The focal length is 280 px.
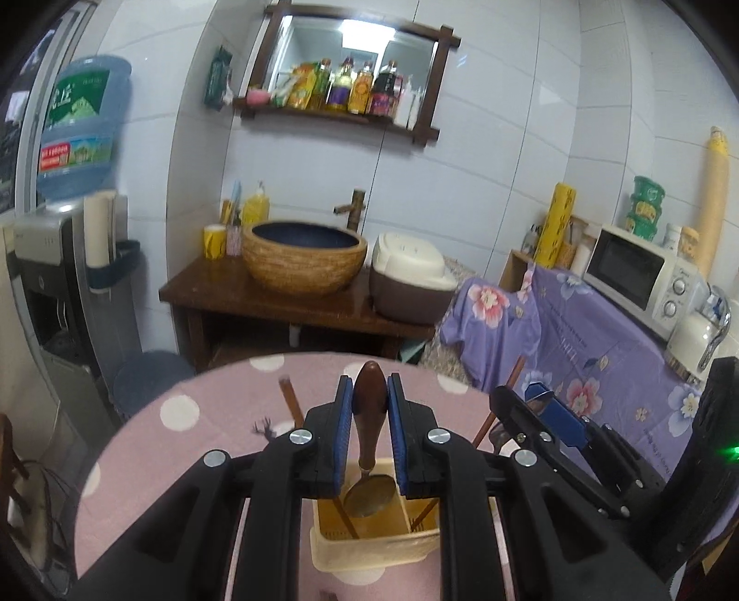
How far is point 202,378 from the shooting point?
42.0cm

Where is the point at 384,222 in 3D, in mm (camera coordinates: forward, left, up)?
(1091, -55, 351)

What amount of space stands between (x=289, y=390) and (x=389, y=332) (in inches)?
23.48

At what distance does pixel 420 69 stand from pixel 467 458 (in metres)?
1.249

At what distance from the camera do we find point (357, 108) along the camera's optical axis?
0.798m

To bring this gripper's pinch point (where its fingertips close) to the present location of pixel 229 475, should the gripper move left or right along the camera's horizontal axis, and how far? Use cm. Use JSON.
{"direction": "left", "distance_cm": 4.0}

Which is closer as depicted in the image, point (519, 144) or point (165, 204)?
point (165, 204)

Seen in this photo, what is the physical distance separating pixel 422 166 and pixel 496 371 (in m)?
0.797

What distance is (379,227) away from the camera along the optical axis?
1.100m

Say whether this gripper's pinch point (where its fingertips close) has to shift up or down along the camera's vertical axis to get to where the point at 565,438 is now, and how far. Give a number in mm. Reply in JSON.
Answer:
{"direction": "down", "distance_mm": 45}

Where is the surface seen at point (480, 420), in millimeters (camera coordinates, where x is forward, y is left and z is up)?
(473, -206, -206)

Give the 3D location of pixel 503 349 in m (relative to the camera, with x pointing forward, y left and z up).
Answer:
(0.762, -0.392, -0.114)

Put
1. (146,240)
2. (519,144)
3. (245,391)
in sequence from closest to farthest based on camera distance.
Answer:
(245,391) → (146,240) → (519,144)

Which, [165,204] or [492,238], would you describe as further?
[492,238]

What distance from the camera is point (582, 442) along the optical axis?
0.121 m

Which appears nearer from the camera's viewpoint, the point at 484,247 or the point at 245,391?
the point at 245,391

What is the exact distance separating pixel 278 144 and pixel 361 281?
2.037 ft

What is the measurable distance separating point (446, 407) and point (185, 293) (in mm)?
701

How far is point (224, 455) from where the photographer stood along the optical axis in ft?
0.219

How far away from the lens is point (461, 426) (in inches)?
17.96

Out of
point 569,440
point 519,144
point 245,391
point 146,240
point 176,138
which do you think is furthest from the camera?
point 519,144

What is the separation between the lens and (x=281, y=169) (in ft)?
3.105

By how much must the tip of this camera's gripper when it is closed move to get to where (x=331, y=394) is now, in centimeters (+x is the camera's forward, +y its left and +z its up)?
(34.4, 6.6, -11.1)

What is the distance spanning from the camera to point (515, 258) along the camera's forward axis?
1176 millimetres

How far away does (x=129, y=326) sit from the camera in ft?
2.257

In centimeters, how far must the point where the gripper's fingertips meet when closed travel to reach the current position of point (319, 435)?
5.2

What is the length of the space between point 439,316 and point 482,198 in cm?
64.9
